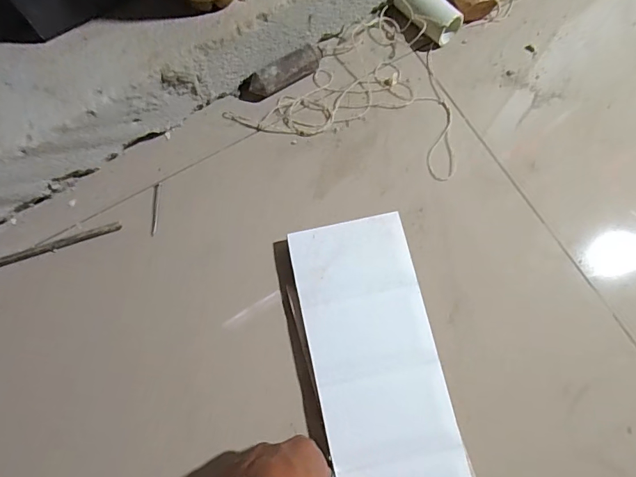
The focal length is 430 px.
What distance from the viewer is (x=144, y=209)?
38.5 centimetres

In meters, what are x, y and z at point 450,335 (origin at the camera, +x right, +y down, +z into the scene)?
(0.109, 0.080, 0.352)

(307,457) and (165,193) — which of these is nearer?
(307,457)

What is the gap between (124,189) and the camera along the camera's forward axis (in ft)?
1.29

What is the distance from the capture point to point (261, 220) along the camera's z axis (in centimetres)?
38.7

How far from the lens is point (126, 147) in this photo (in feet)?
1.30

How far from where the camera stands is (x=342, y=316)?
0.35m

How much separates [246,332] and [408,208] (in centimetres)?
17.9

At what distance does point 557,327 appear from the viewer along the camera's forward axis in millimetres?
354

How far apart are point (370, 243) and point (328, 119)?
0.432ft

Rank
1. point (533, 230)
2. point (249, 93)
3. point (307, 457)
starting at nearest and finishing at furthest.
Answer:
1. point (307, 457)
2. point (533, 230)
3. point (249, 93)

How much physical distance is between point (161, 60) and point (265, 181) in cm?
13.0

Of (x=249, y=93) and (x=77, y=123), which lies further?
(x=249, y=93)

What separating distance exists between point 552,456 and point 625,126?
29.9 centimetres

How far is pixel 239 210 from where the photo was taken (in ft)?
1.28

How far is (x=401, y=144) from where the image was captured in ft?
1.30

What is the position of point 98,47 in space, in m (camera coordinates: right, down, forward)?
(-0.176, -0.153, 0.343)

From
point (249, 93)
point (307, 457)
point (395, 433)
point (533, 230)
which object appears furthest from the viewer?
point (249, 93)

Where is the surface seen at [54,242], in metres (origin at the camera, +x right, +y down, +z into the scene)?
(-0.229, 0.003, 0.372)

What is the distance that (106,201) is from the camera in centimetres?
39.2

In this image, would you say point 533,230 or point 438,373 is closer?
point 438,373

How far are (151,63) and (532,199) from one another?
0.34 metres

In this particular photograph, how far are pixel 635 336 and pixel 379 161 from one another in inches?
10.10
